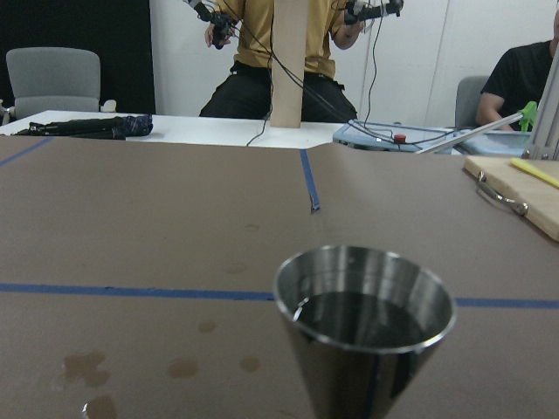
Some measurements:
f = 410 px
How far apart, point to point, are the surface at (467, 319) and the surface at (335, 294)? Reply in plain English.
Close to 19.6 centimetres.
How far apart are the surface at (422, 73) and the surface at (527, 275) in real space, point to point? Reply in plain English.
The distance is about 238.6 centimetres.
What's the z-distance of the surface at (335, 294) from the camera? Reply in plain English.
The camera is 13.1 centimetres from the surface at (335, 294).
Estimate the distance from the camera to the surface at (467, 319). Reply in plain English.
Depth: 28.3 centimetres.
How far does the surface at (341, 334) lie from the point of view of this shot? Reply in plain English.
Roughly 12.9 centimetres.
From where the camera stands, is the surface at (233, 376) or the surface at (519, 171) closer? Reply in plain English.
The surface at (233, 376) is nearer the lens.
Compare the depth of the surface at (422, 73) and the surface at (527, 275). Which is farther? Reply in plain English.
I think the surface at (422, 73).
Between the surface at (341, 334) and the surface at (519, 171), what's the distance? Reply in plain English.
51.9 centimetres
